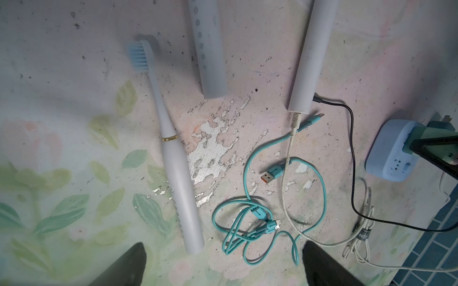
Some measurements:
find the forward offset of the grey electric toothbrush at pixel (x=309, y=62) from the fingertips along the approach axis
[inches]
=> 5.3 inches or so.
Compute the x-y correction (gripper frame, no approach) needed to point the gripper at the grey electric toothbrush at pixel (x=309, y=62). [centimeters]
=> The sideways and vertical offset from the gripper's axis to the grey electric toothbrush at pixel (x=309, y=62) is 9.3 centimeters to the right and 9.2 centimeters up.
